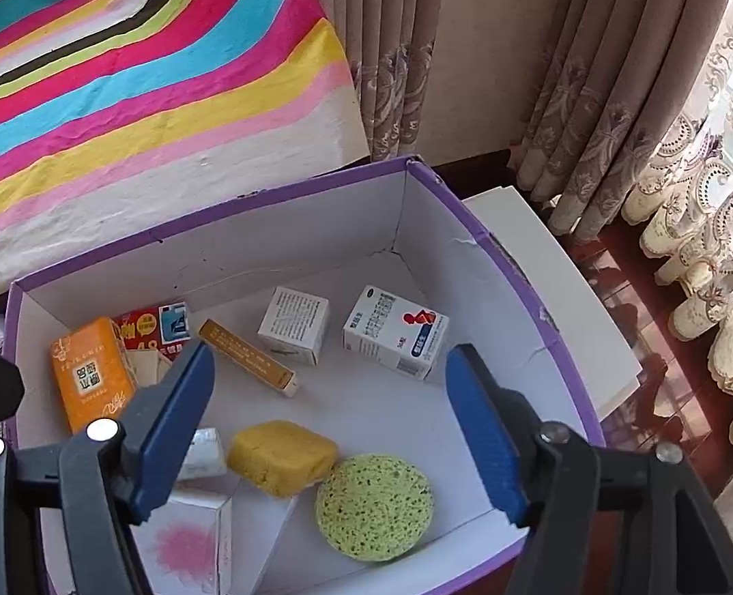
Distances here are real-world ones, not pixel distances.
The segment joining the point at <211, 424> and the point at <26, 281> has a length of 16.7cm.
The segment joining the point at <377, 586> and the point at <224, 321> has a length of 22.7cm.
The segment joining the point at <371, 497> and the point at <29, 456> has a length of 23.5cm.
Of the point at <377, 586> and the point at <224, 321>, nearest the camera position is the point at <377, 586>.
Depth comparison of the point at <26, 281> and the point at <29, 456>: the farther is the point at <26, 281>.
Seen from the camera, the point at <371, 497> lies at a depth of 26.3cm.
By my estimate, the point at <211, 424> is 28.8cm from the camera.
